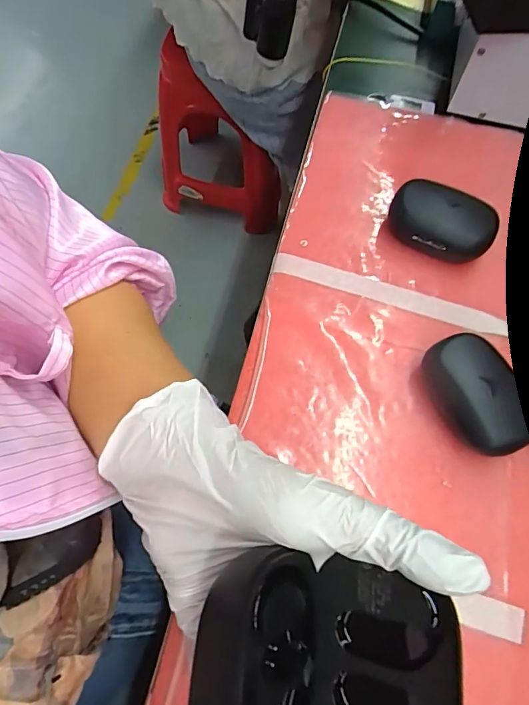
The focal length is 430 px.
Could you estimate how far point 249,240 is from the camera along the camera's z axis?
130.1cm

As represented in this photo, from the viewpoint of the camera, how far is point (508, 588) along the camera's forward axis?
0.892ft

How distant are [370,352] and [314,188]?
0.160m

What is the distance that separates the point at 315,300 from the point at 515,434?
0.557ft

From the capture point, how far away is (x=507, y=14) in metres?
0.341

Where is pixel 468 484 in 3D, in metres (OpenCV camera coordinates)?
(0.138, 0.090, 0.294)

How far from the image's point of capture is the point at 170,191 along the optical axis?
1.303m

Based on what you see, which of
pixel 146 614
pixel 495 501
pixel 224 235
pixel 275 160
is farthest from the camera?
pixel 224 235

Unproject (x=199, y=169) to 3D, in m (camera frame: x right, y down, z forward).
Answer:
(-0.232, -0.654, 1.550)

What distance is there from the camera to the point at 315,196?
38.8cm

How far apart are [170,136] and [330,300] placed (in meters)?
1.006

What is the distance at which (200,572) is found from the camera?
177 millimetres

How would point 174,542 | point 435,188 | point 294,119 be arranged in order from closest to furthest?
point 174,542
point 435,188
point 294,119

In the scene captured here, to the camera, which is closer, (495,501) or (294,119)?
(495,501)

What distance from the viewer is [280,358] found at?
333 mm

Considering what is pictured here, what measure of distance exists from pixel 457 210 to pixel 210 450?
0.293 metres

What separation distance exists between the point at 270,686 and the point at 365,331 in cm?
24.9

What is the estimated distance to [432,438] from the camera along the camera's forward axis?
308 mm

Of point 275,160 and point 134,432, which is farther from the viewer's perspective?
point 275,160

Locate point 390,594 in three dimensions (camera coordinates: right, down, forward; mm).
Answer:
(50, 96, 173)

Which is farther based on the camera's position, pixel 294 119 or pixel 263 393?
pixel 294 119

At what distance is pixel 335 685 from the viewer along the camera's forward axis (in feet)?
0.563

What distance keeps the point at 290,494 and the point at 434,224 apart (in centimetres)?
27.1
